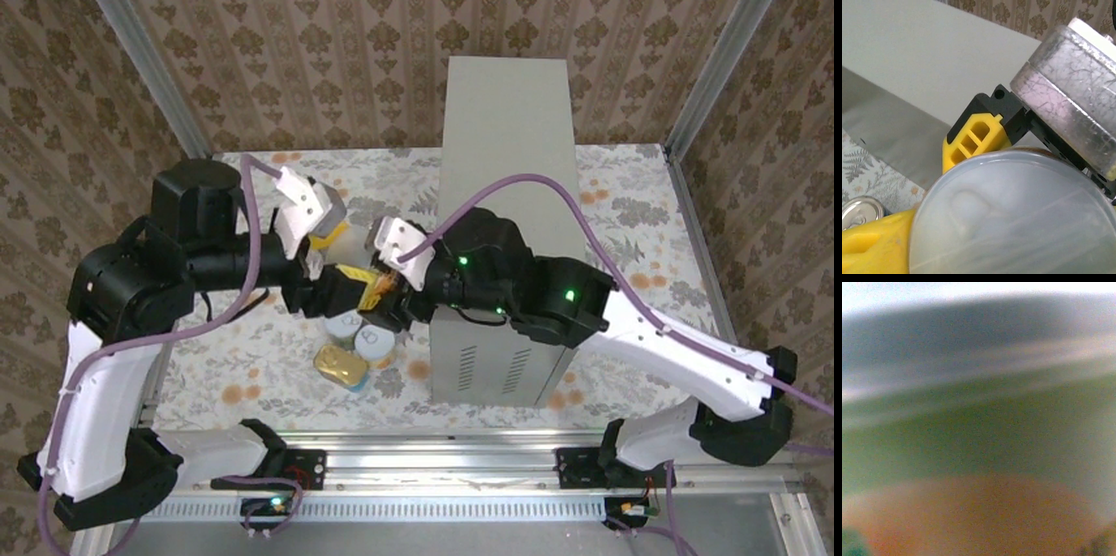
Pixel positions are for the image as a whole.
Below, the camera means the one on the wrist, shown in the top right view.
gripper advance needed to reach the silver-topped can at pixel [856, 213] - 0.23m
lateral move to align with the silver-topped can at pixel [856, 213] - left 0.28m
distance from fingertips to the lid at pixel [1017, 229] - 0.01m
